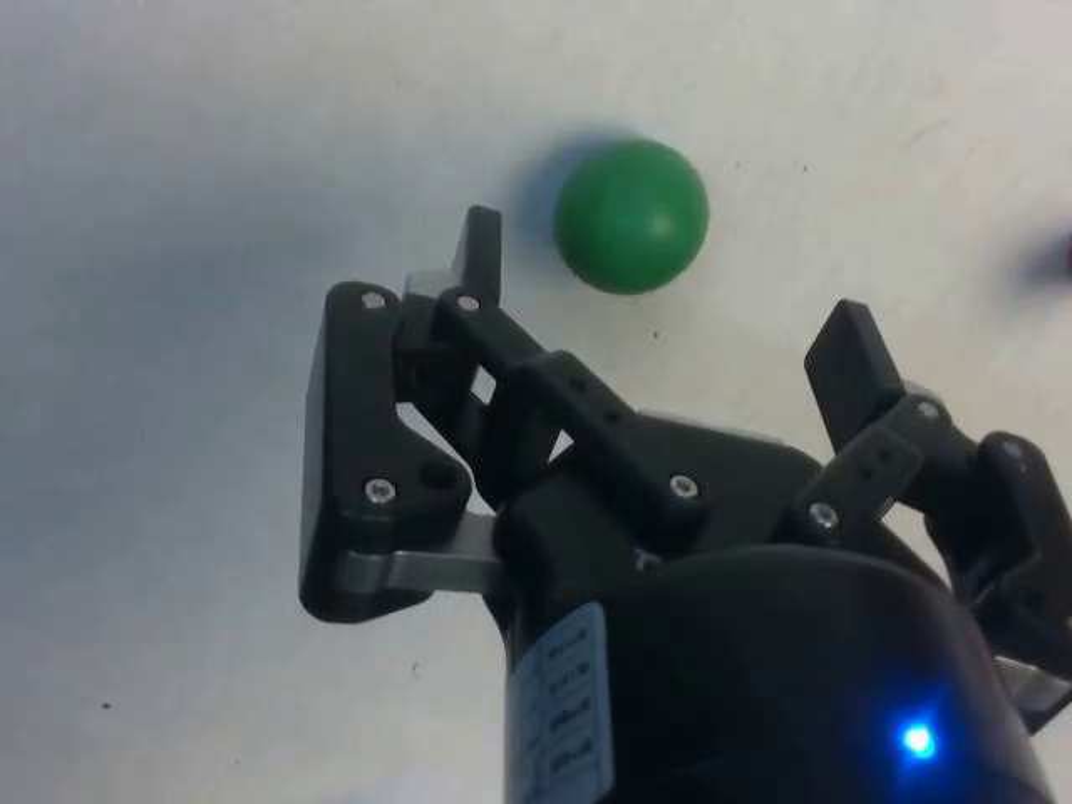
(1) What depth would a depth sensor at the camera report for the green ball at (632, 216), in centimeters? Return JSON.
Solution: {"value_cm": 27.5}
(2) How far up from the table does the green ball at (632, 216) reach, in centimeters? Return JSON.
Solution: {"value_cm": 4.2}
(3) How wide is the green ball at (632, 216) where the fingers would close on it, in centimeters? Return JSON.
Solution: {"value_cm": 4.3}
